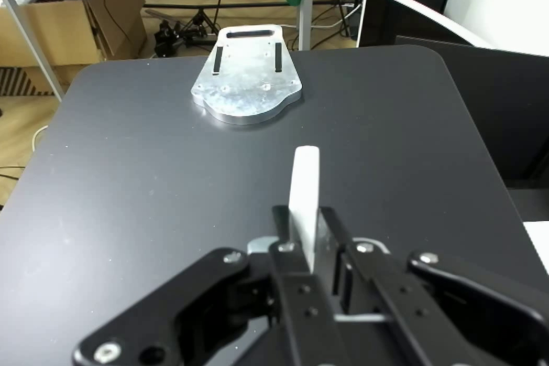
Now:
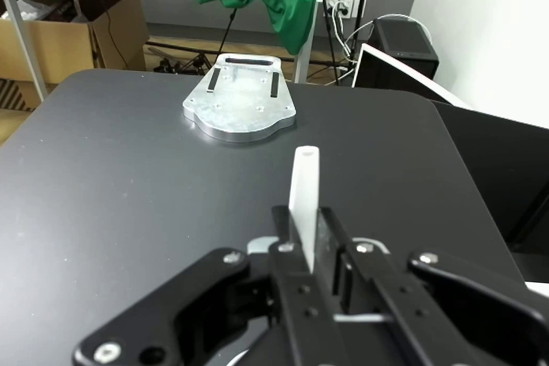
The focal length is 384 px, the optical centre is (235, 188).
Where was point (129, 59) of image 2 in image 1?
[128, 29]
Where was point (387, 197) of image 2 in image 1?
[396, 165]
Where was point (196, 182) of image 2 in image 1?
[214, 171]
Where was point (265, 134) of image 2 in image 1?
[274, 113]
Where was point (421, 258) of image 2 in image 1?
on the gripper
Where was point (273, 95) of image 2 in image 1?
[277, 70]
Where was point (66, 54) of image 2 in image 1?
[66, 34]
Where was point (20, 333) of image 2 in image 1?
[84, 328]
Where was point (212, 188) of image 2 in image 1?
[230, 175]
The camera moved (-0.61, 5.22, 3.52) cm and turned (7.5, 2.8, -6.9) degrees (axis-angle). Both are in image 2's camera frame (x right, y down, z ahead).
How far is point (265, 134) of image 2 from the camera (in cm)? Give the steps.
Match in image 1: (274, 113)
Lens distortion: small
Without the rotation = (274, 113) rotated by (-7.5, -2.8, 6.9) degrees = (260, 168)
Shift in y = 168 − 134 = 34 px
Pixels from centre = 168 − 188 = -20 px
Depth = (focal length × move down − pixels from centre × move ahead) / shift = (384 × 5.22 − (-20) × 3.52) / 34 = (2004.48 − (-70.4)) / 34 = 2074.88 / 34 = 61.0 cm
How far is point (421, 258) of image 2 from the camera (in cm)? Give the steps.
Match in image 1: it moves with the camera, so can't triangulate
Depth by eye ≈ 12.1 cm
